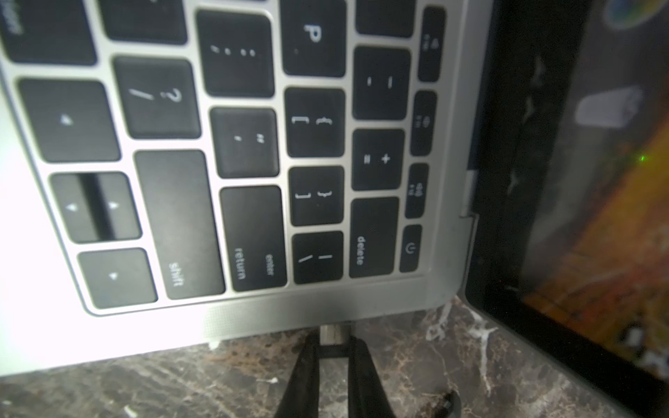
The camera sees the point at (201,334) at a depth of 6.8 centimeters.
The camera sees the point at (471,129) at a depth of 7.0 centimeters.
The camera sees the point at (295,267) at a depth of 6.9 centimeters.
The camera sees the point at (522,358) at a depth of 13.0 centimeters.
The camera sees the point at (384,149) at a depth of 6.6 centimeters.
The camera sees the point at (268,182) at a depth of 6.2 centimeters.
